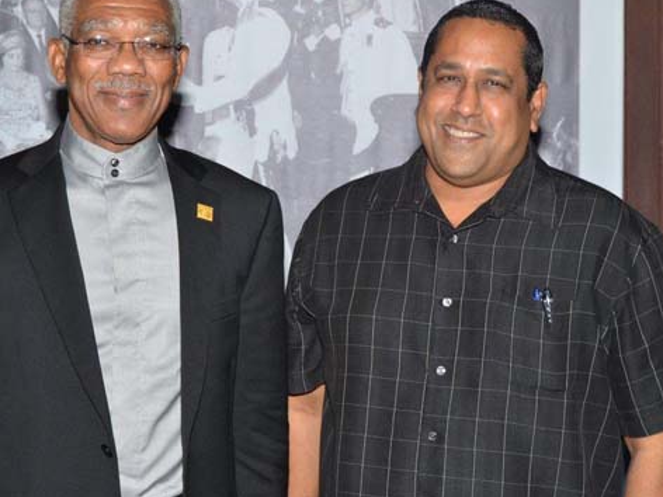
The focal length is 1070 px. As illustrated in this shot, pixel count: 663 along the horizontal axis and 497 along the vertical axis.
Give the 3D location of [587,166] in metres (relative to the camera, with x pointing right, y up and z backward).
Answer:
(0.68, 0.22, -2.83)

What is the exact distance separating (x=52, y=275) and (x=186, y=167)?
35 cm

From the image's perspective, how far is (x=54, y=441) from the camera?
5.73 feet

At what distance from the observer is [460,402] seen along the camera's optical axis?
1884 millimetres

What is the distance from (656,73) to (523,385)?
4.05 ft

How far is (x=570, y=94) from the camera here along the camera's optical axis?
282 centimetres

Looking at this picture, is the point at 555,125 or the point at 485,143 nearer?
the point at 485,143

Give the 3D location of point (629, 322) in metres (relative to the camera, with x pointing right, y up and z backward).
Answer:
(0.52, -0.13, -1.88)

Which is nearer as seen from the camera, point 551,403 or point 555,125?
point 551,403

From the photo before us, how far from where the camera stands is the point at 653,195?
111 inches

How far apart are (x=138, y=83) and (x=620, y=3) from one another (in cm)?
150

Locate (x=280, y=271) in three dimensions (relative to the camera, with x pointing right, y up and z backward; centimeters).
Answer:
(-10, -4, -201)

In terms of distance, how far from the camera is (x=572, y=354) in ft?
6.17

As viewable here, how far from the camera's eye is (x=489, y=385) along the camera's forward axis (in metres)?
1.88

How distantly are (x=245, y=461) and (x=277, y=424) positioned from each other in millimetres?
91

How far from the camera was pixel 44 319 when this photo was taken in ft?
5.71

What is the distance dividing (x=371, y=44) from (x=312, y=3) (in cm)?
19

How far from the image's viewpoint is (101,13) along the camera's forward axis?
1.83 m

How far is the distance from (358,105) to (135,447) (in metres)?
1.34

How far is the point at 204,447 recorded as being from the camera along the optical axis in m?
1.86
